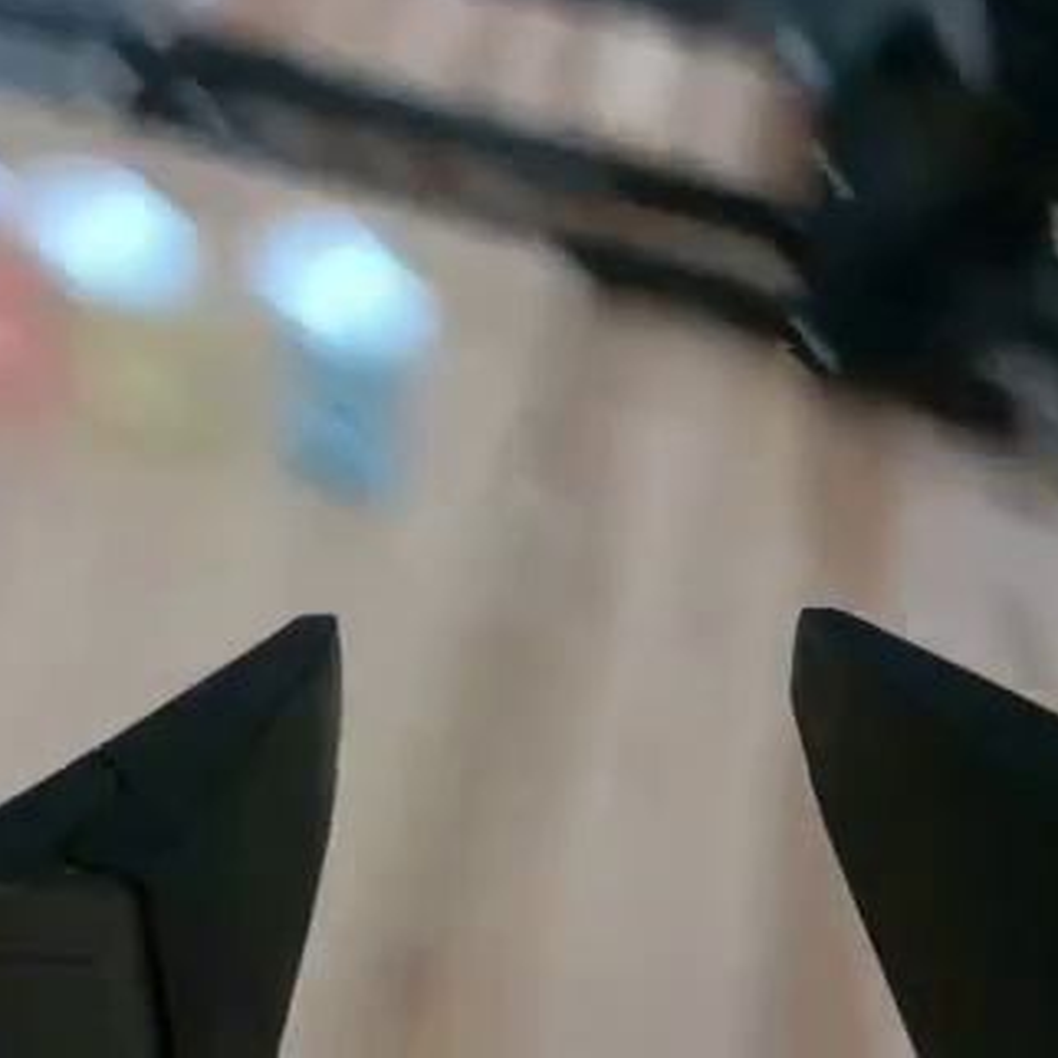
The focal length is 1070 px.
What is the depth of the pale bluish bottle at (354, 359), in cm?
20.5
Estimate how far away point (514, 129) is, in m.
0.512
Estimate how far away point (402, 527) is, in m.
0.244
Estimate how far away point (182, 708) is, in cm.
8.2
